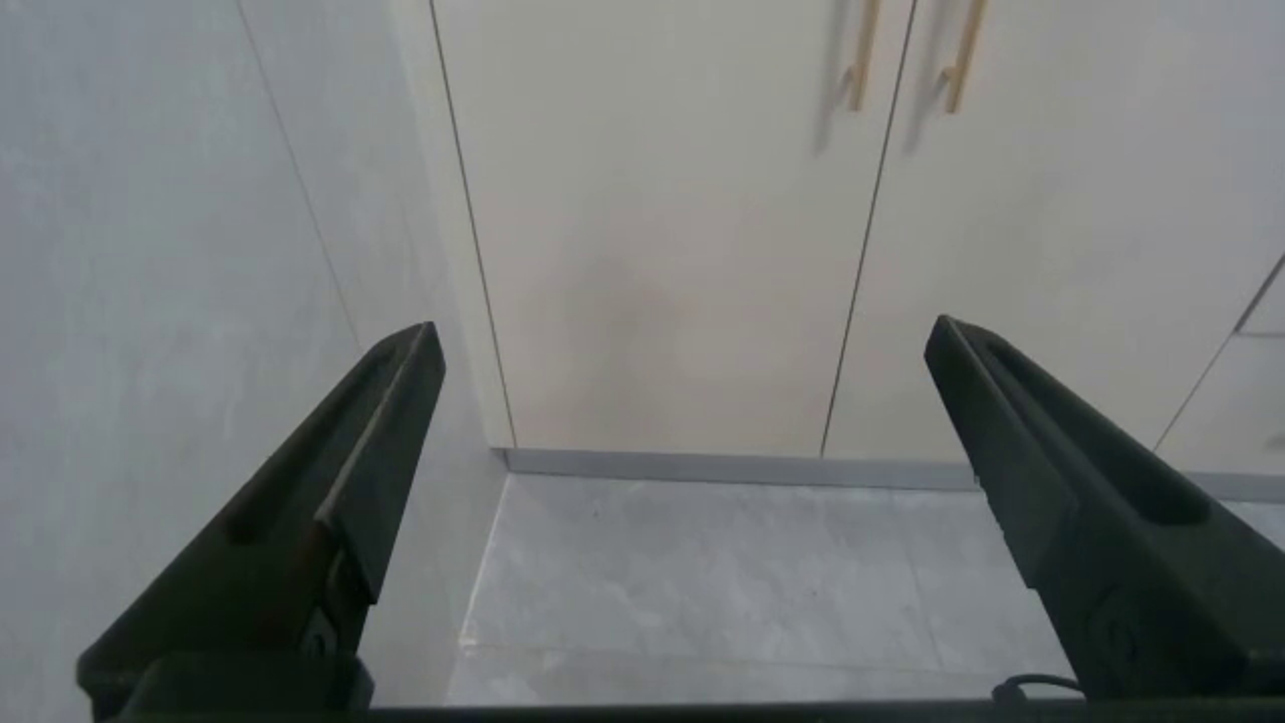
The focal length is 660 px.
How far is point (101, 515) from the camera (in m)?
0.30
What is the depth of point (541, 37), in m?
0.53
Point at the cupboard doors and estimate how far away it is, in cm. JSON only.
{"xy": [663, 201], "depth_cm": 60.9}
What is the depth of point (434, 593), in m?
0.67
